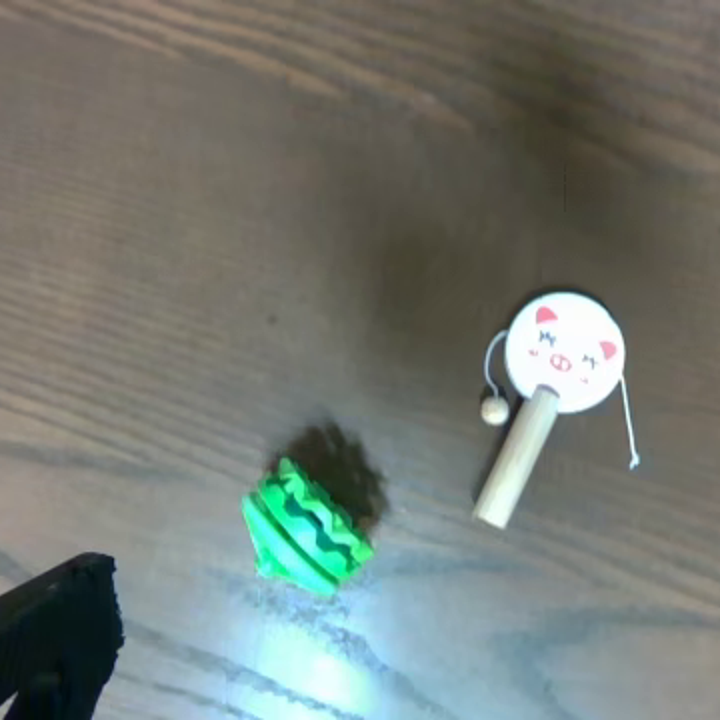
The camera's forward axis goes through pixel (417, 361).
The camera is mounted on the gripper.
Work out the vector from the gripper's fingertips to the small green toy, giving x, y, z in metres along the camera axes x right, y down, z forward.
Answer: (-0.036, 0.033, 0.133)
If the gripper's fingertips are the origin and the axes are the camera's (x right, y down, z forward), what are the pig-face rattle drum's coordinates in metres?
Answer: (0.061, -0.039, 0.178)
